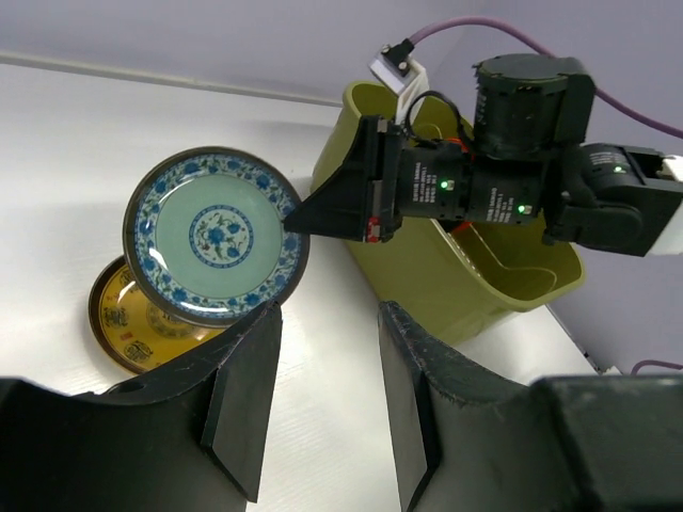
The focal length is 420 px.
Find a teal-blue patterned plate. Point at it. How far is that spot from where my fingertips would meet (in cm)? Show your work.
Where the fingertips would meet: pixel (328, 307), depth ≈ 14.9 cm
Teal-blue patterned plate: pixel (209, 251), depth ≈ 34.9 cm
Forward = object depth − fingertip depth = 34.9 − 14.9 = 20.0 cm
Right of the fingertips ≈ -10.7 cm
Down from the fingertips ≈ -2.5 cm
Straight-line distance = √(forward² + right² + down²) = √(20.0² + (-10.7)² + (-2.5)²) = 22.8 cm
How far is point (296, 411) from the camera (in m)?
0.418
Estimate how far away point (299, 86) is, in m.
0.807
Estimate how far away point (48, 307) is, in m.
0.362
